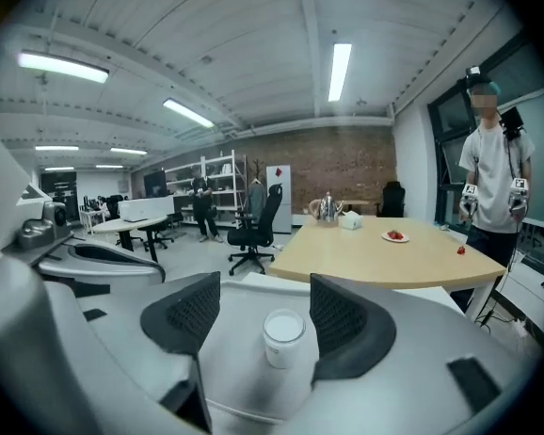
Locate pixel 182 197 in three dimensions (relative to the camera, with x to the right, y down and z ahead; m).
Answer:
(-2.881, -0.619, 4.024)

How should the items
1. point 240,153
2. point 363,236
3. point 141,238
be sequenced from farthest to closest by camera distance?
point 240,153, point 141,238, point 363,236

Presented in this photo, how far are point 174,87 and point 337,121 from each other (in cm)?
331.0

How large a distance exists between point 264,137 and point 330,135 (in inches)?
66.28

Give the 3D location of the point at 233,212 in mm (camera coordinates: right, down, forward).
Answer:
(-1097, -143, 3988)

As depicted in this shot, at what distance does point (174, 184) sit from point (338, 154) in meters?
5.013

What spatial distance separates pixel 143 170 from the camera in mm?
5104

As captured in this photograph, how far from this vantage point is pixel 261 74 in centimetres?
160.9

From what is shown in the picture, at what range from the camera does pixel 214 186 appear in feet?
12.767

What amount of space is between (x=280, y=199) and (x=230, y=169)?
216.3 cm

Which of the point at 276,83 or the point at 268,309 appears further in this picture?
the point at 276,83

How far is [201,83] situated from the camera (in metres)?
1.590

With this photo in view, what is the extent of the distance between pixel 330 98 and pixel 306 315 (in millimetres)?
2824

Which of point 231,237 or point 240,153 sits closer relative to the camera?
point 231,237

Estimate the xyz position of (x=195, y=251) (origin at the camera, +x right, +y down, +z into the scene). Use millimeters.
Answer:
(-1353, 630, 2302)

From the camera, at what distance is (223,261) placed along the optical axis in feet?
6.678

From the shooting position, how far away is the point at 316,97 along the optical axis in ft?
6.663

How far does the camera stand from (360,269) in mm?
437

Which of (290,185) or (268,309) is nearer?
(268,309)

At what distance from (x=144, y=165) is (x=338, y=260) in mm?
7846

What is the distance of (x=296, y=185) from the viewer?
3498 millimetres

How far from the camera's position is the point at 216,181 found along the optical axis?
3864 millimetres

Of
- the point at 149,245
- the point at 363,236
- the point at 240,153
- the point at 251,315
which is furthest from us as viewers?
the point at 240,153
